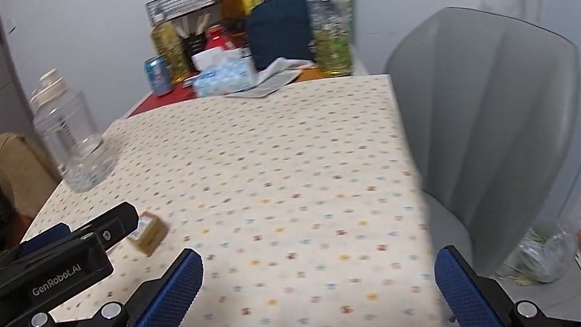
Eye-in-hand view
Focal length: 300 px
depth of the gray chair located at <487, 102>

approx. 53.1 cm

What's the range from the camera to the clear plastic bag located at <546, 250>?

approx. 73.3 cm

